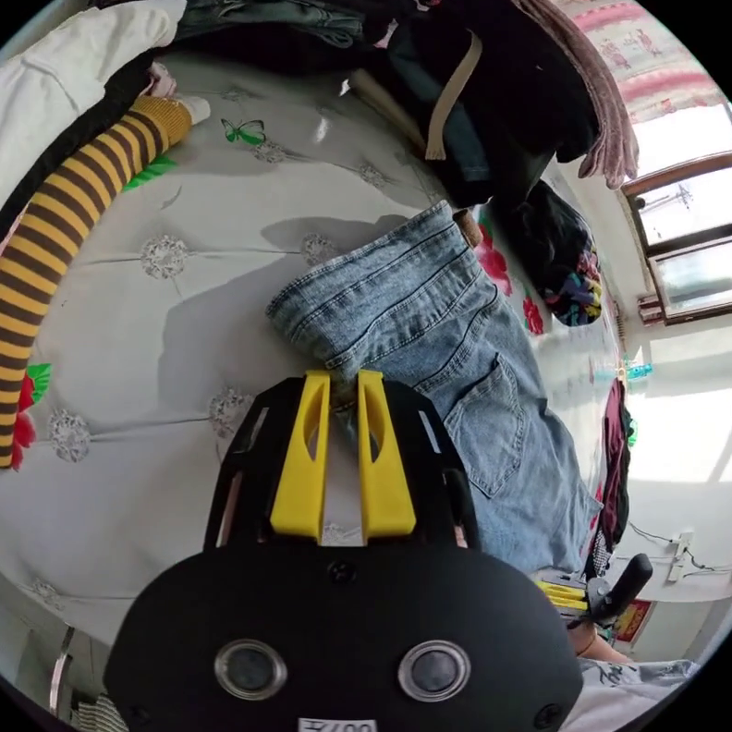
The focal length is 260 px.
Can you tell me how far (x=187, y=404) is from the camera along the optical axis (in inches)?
5.33

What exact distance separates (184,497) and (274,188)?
24.6 centimetres

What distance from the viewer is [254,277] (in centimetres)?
17.0

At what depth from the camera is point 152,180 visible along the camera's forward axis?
5.12 inches

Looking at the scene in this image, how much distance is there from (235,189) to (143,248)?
0.287 ft

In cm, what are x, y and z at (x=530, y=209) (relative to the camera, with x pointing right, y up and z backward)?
(30.5, 28.7, -37.6)

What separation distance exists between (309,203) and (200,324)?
142 millimetres

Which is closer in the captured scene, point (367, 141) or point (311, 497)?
point (311, 497)

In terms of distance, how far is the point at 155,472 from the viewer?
117 millimetres

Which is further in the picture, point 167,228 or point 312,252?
point 312,252

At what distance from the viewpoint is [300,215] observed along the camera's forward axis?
0.645ft

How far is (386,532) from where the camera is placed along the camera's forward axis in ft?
0.197

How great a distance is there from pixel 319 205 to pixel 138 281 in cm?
16.2

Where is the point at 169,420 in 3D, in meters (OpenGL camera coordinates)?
(-0.119, -0.033, -0.128)

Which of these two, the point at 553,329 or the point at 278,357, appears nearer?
the point at 278,357

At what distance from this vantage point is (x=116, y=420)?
0.359 ft

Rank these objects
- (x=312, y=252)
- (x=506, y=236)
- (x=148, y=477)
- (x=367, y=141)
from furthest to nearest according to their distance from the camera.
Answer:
(x=506, y=236) > (x=367, y=141) > (x=312, y=252) > (x=148, y=477)

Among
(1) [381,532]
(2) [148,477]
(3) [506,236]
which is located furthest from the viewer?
(3) [506,236]

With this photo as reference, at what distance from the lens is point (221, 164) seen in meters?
0.162

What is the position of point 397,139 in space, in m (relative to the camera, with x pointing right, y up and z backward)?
(0.052, 0.332, -0.297)

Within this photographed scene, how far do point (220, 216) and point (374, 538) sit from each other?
0.219 meters

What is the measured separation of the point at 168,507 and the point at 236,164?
0.270m

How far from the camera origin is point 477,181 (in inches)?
11.98
